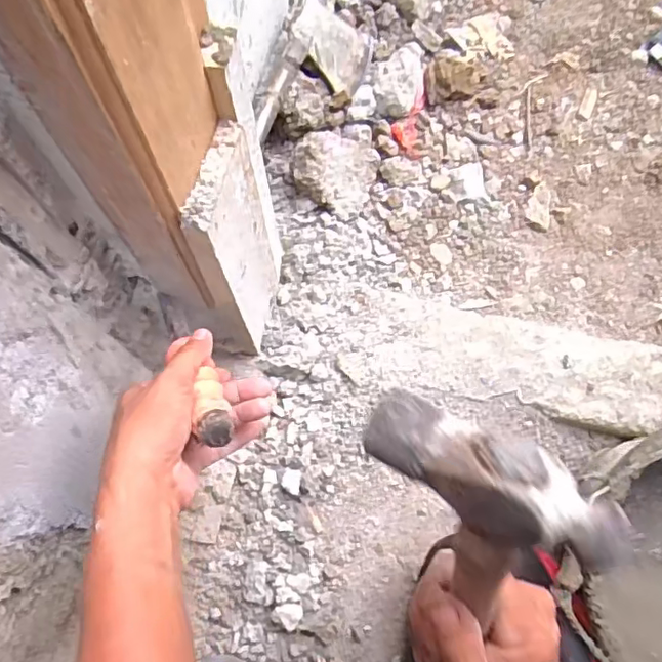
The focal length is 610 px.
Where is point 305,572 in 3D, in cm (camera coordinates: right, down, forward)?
(-2.7, 25.6, 64.3)

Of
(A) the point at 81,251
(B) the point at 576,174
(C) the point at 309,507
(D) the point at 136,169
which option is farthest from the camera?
(B) the point at 576,174

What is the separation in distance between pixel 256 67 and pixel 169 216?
0.399 metres

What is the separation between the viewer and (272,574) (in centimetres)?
64.3

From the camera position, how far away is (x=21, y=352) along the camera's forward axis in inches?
16.07

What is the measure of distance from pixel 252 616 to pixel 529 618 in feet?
1.358

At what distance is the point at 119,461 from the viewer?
1.227 ft

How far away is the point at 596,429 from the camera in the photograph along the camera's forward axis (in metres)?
0.677

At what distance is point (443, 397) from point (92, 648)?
0.459 m

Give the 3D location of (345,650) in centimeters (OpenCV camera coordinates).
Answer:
(1.6, 33.5, 63.6)

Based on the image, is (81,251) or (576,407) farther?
(576,407)

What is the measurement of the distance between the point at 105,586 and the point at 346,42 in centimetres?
69.7

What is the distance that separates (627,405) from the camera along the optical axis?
67.4 centimetres

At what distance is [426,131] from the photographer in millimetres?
794

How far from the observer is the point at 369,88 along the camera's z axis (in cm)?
77.0

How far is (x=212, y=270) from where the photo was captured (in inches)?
18.99

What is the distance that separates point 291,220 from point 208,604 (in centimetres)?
44.8

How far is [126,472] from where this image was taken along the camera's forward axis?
37.2 cm

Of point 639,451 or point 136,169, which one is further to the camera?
point 639,451

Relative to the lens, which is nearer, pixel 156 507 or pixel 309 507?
pixel 156 507

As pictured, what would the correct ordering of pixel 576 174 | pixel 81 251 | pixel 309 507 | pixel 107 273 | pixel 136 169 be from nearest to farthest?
1. pixel 136 169
2. pixel 81 251
3. pixel 107 273
4. pixel 309 507
5. pixel 576 174

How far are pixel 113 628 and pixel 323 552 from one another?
35.8 centimetres

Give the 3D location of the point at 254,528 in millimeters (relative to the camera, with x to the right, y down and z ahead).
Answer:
(-82, 212, 652)
